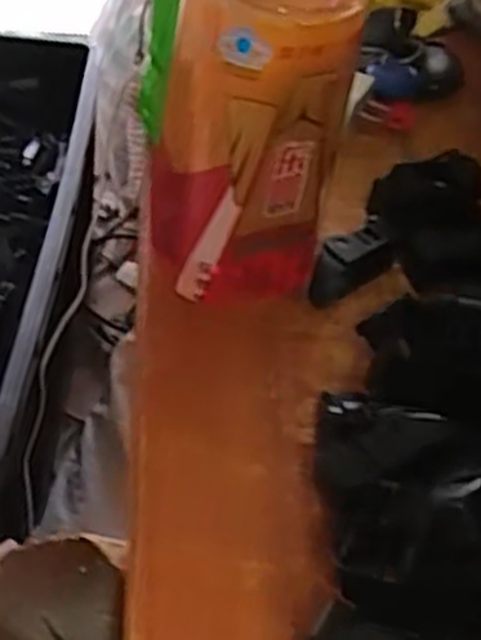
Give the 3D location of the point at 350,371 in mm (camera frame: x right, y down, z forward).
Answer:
(45, 21, 383)

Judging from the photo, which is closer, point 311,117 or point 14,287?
point 311,117

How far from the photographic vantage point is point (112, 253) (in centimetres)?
122.1

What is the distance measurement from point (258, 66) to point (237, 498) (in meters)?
0.15

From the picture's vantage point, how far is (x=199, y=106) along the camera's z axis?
0.33m

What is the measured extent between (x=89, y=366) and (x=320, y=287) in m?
0.70

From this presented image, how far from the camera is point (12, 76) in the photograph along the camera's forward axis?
3.325ft

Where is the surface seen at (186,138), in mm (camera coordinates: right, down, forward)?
(-21, -69, 346)

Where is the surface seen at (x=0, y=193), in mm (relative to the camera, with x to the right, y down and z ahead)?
(-247, -130, 920)

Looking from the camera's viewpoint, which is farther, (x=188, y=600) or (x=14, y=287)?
(x=14, y=287)

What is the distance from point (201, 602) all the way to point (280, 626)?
0.089ft

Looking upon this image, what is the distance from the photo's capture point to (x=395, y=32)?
533 mm

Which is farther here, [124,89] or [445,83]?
[124,89]

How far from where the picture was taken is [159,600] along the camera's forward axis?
0.31 meters

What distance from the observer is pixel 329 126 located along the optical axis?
1.071 feet

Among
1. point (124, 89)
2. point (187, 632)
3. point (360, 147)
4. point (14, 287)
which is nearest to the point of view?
point (187, 632)

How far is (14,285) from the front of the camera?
0.83 m

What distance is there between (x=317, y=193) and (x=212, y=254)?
4.8 centimetres

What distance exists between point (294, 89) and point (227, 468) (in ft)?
0.46

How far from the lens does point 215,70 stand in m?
0.32

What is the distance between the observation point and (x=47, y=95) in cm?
101.4

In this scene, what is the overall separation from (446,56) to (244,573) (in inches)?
13.71

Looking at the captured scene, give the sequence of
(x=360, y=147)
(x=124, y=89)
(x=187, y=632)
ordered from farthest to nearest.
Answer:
1. (x=124, y=89)
2. (x=360, y=147)
3. (x=187, y=632)
